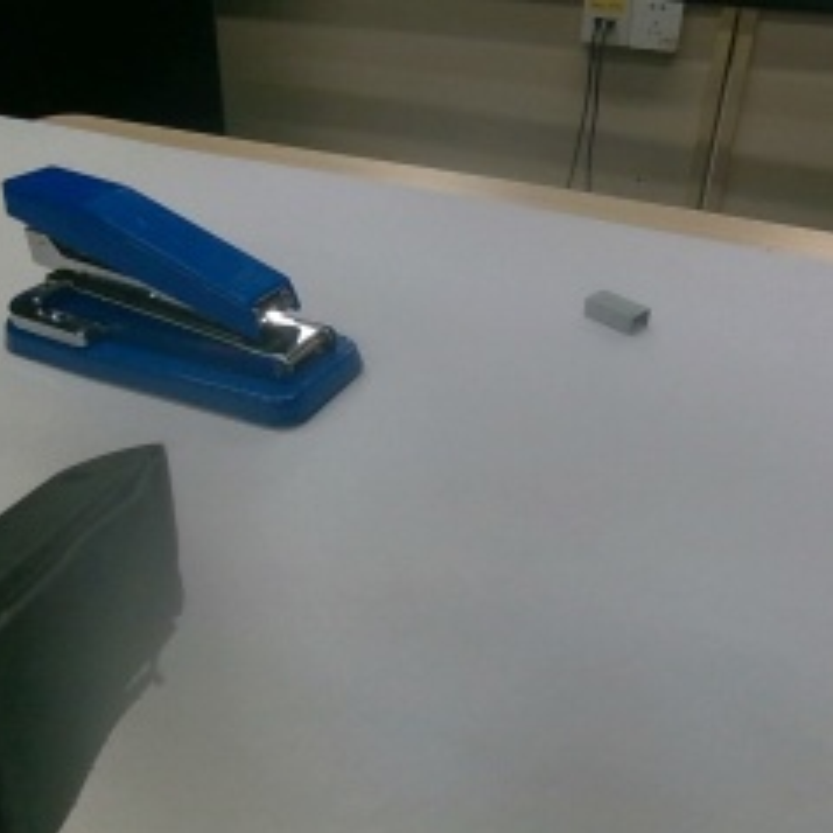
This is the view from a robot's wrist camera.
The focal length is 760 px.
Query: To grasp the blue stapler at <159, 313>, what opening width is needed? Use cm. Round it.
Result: 6 cm, roughly.
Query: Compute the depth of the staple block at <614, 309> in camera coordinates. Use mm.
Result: 305 mm or so.
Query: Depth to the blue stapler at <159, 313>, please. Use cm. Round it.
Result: Depth: 26 cm.
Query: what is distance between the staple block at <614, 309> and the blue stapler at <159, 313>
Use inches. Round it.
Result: My estimate is 7 in.
